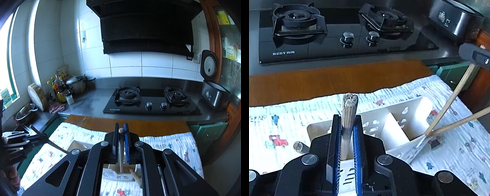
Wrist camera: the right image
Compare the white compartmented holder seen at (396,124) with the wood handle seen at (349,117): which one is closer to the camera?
the wood handle
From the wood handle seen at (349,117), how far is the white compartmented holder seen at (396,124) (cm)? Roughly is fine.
18 cm
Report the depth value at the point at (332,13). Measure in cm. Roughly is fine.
88 cm
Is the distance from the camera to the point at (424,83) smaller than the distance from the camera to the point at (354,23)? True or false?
true
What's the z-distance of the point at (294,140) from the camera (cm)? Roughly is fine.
36 cm
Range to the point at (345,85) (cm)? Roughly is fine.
52 cm
